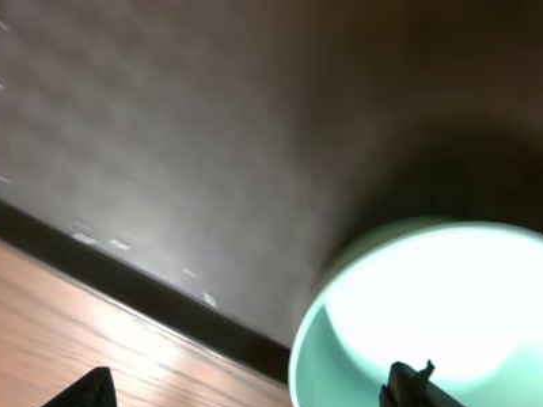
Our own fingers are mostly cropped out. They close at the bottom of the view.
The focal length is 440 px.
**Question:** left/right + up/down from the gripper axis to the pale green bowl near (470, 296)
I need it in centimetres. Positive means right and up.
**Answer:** (+10.4, -3.5)

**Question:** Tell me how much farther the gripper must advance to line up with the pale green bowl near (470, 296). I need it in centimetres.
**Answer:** 10.1

